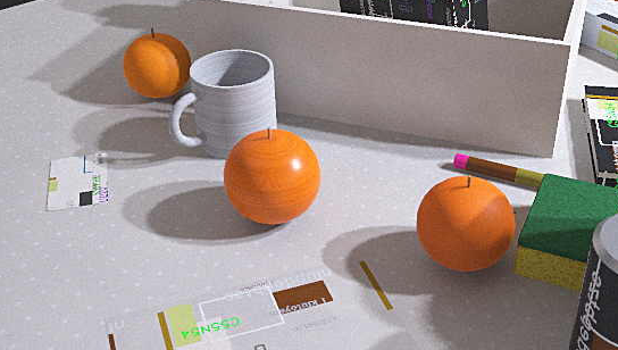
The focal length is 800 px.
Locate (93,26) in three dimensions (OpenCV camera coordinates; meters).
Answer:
(-0.285, -0.196, 1.062)

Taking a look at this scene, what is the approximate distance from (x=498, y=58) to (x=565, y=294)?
0.233m

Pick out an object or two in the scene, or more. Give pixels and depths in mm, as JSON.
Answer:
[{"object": "card", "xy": [77, 182], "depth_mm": 764}, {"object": "sponge", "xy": [562, 230], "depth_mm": 630}, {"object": "marker", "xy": [498, 171], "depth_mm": 743}]

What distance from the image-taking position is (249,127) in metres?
0.772

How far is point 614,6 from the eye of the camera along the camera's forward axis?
96.7 centimetres

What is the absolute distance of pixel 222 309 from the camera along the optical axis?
0.619 meters

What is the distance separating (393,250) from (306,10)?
263 mm

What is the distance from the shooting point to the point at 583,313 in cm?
53.0

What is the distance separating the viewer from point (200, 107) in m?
0.770

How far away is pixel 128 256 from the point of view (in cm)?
67.5

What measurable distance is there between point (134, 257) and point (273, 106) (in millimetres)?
210

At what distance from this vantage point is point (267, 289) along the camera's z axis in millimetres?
636

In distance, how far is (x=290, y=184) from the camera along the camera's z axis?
0.658 meters

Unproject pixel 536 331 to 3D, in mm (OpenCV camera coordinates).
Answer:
(167, 115, 591)
